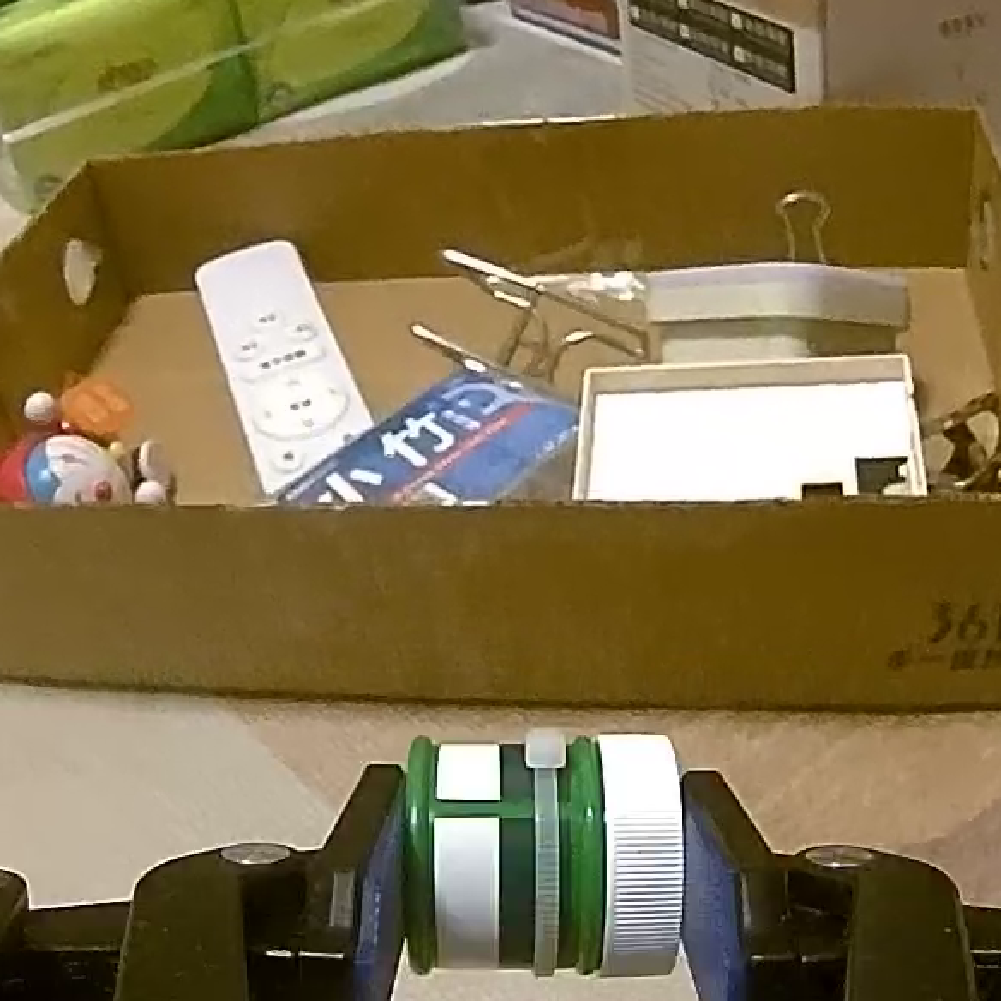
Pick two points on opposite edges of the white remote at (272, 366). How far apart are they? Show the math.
Actual span ~ 3.8 cm
Edge pixels: (228, 382), (337, 345)
Apparent span = sqrt((337 - 228)**2 + (382 - 345)**2) = 115 px
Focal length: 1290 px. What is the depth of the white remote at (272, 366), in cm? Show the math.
Distance = focal length * actual span / apparent span = 1290 * 3.8 / 115 = 42.6 cm
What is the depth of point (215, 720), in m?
0.317
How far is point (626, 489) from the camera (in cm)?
32.3
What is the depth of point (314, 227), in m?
0.469
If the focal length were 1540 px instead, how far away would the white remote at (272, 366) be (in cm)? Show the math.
Distance = focal length * actual span / apparent span = 1540 * 3.8 / 115 = 50.9 cm
